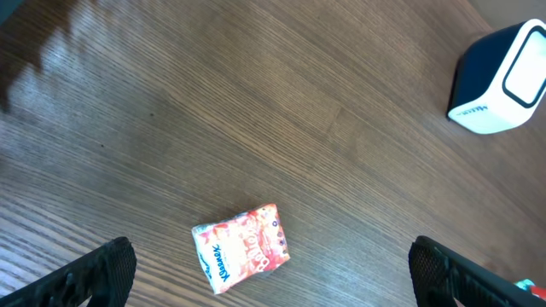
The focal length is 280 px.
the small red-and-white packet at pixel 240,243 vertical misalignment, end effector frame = 91 millimeters down
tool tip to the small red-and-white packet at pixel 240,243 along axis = 98 millimeters
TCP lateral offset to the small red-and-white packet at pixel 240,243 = 27 millimeters to the left
